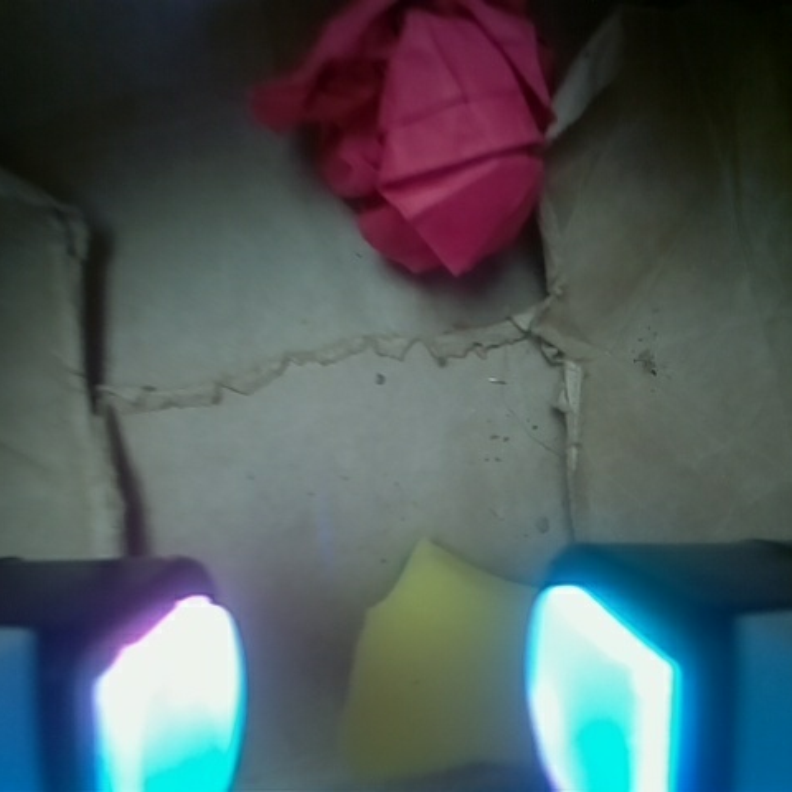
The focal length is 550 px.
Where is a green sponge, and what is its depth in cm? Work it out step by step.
Pixel: (436, 677)
Edge pixels: (354, 660), (522, 662)
Size in pixels = sqrt((522 - 354)^2 + (662 - 660)^2) = 168 px
Physical size: about 4.0 cm
Depth = focal length * physical size / size in pixels = 550 * 4.0 / 168 = 13.1 cm
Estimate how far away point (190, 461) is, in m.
0.127
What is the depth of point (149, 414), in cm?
12.7
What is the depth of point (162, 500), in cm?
12.6
